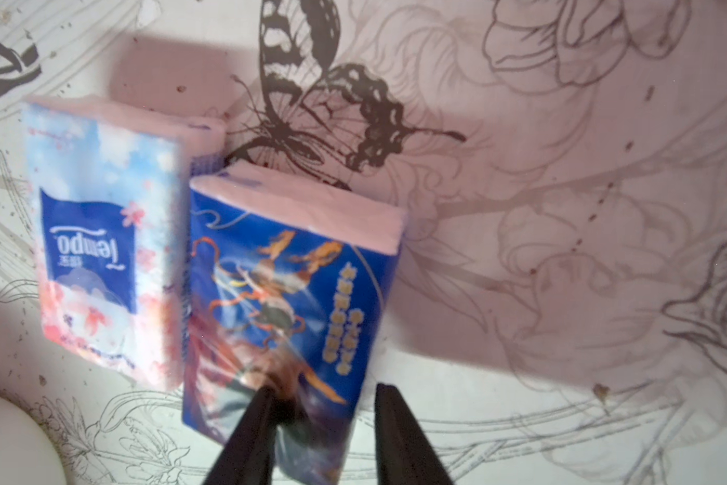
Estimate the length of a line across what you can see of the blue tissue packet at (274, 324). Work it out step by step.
Physical span ≈ 4.7 cm
Edges: (190, 302), (371, 350)
Span in the image = √((371 - 190)² + (350 - 302)²) = 187 px
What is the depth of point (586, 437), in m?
0.096
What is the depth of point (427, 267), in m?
0.098
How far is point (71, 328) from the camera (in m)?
0.109
